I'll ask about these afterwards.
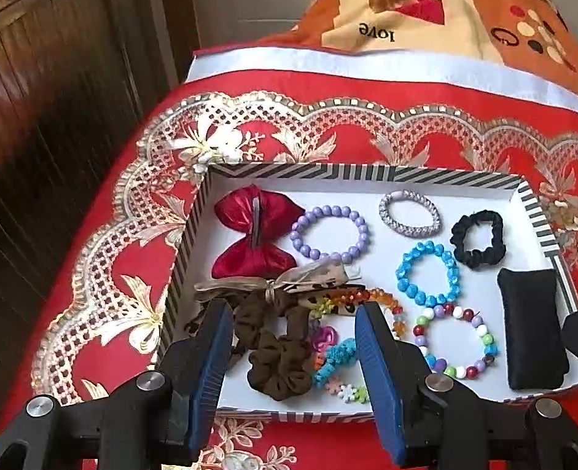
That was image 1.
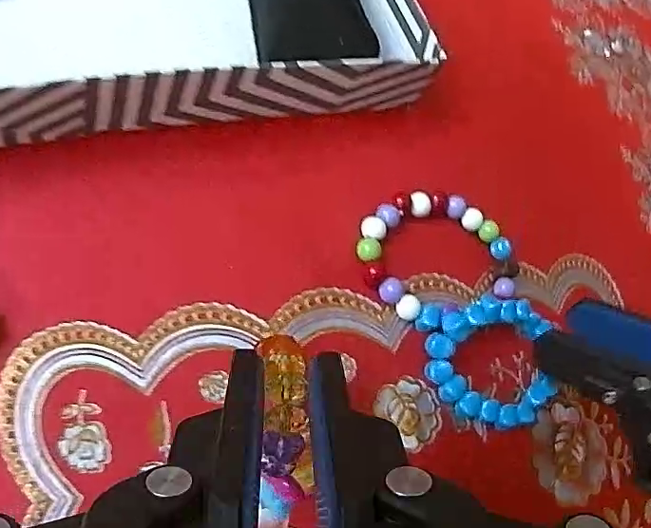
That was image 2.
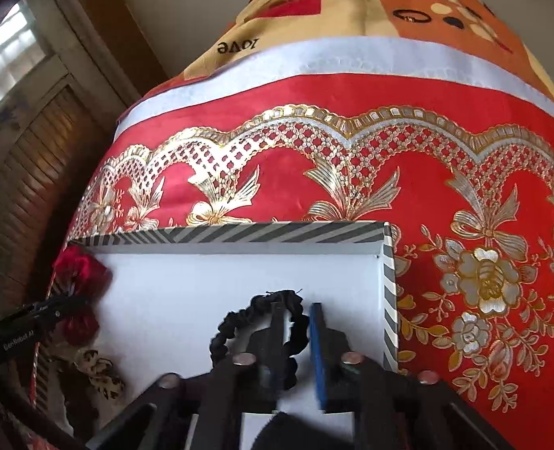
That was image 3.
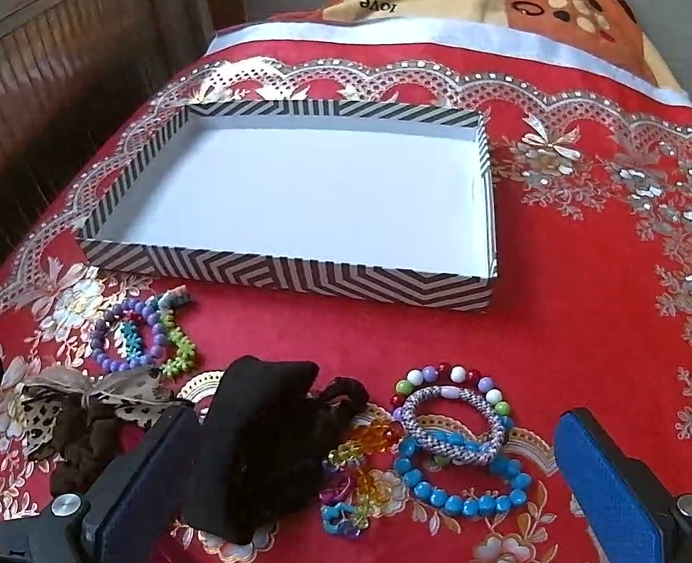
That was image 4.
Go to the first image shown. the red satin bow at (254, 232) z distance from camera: 12.5 inches
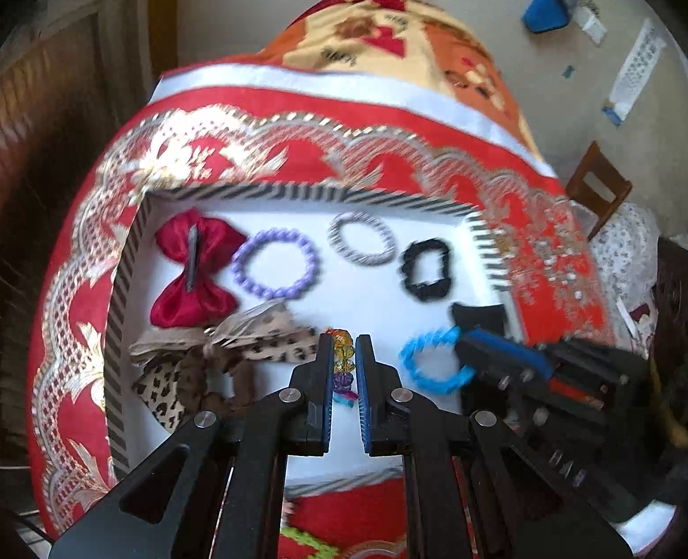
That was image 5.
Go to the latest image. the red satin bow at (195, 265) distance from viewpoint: 7.1 inches
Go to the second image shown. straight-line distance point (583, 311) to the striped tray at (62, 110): 8.4 inches
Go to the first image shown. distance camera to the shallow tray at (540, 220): 12.1 inches
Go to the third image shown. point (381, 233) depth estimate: 4.8 inches
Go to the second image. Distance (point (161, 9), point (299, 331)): 6.0 inches
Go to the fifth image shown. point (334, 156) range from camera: 10.8 inches
